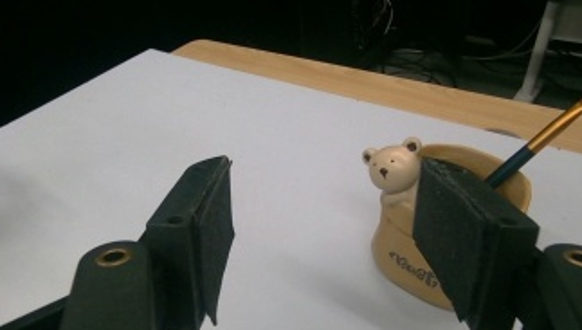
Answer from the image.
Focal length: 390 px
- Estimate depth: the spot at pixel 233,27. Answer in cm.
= 166.2
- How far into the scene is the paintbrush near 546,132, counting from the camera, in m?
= 0.200
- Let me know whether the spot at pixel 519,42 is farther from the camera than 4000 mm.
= No
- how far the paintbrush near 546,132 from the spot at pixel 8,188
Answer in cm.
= 48.3
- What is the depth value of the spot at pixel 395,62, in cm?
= 196.3
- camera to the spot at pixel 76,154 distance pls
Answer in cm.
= 44.6
